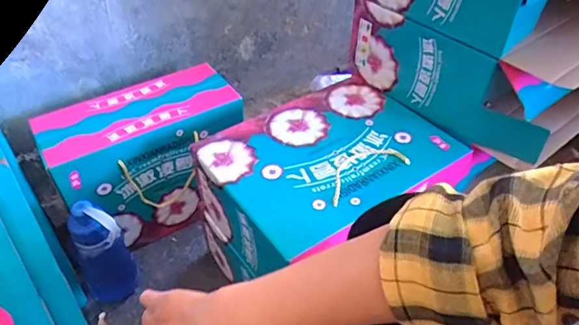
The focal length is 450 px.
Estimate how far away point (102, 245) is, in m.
0.706
